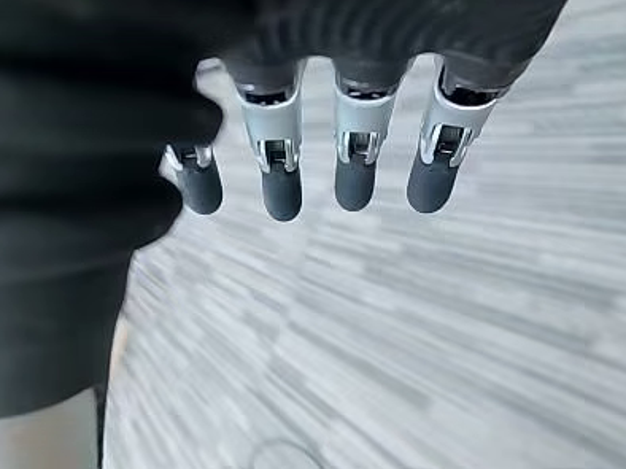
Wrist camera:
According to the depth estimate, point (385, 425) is 894 millimetres from the camera.
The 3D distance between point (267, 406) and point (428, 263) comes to 511 millimetres.
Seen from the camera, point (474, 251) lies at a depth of 912 millimetres.
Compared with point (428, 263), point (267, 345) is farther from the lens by 263 millimetres.
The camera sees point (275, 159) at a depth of 136 millimetres.
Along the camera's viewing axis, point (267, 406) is 1149 millimetres out.
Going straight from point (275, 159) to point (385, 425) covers 856 millimetres.
